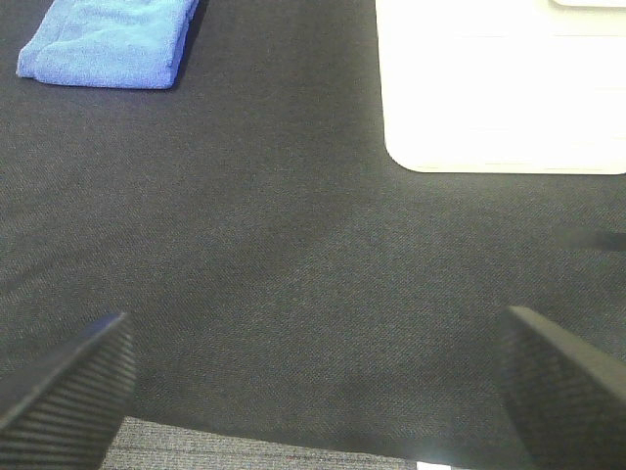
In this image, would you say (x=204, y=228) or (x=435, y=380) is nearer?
(x=435, y=380)

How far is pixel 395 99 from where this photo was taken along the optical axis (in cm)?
45.9

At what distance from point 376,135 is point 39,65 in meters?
0.340

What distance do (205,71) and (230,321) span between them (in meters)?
0.274

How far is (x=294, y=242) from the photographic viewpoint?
0.387 metres

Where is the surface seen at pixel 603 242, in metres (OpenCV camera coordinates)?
(0.222, 0.019, 0.379)

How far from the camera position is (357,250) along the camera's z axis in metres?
0.381

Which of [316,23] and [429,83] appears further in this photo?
[316,23]

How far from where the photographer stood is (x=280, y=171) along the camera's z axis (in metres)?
0.426

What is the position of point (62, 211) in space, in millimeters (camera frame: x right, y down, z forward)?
(-208, -6, 409)

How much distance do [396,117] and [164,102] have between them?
8.81 inches

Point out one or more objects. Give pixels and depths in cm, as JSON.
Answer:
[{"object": "towel", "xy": [109, 44], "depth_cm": 50.4}, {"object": "white basket", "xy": [489, 98], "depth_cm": 43.9}]

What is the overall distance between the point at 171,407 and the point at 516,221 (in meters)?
0.290

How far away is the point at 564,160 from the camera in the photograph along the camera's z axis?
16.17 inches

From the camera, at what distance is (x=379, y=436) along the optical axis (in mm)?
307

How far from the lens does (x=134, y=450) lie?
0.306m

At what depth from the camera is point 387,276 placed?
14.48 inches
